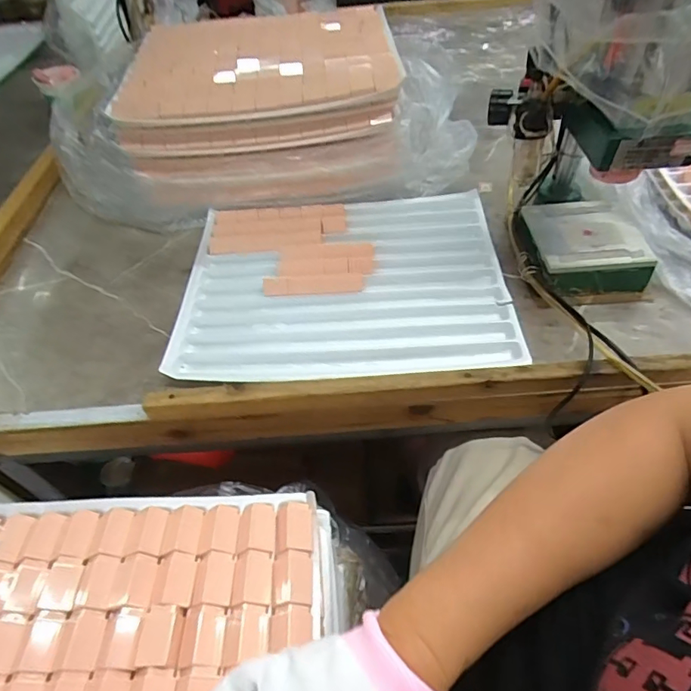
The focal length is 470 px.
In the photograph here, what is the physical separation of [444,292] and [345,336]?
13.9cm

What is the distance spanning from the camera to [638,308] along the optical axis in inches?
21.59

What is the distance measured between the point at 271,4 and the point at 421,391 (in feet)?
3.202

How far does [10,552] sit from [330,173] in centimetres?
55.2

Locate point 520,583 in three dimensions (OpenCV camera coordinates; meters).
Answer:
(0.104, 0.141, 0.281)

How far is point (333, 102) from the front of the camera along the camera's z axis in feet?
1.991

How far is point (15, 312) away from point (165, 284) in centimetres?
18.0

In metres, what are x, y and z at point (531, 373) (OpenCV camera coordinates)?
(0.187, 0.028, 0.476)

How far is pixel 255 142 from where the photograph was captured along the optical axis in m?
0.626

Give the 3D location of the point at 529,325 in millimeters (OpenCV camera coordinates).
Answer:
(214, -23, 552)

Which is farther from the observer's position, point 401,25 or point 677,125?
point 401,25

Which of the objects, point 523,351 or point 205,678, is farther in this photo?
point 523,351

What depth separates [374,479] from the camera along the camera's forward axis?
1090 mm

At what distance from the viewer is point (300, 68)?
0.612 metres

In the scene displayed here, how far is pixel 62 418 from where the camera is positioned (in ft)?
1.652

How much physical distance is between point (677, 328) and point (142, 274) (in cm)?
66.3

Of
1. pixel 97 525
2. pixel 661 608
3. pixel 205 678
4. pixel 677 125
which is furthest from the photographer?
pixel 677 125

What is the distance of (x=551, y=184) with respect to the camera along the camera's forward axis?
2.069ft

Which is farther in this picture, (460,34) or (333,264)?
(460,34)

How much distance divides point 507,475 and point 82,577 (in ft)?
1.291

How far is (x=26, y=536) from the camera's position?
387 millimetres

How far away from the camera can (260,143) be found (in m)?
0.627

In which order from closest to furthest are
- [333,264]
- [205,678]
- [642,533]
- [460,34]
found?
[642,533]
[205,678]
[333,264]
[460,34]
